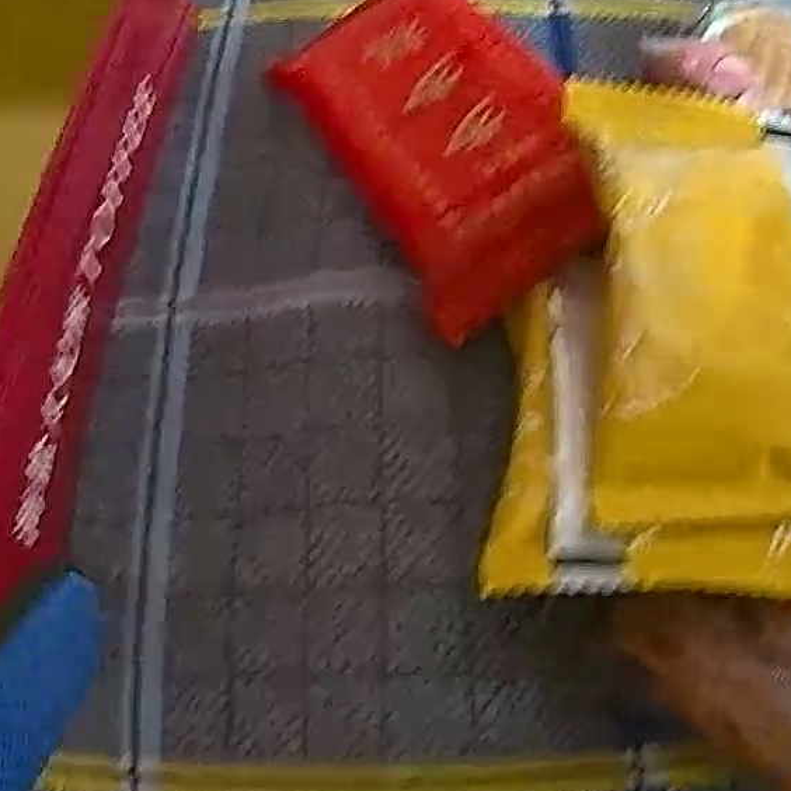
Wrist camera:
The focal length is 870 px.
The red pouch at pixel 432,108 measures 0.055 m across.
Looking at the red pouch at pixel 432,108 and the yellow packet at pixel 744,406, the camera sits closer to the yellow packet.
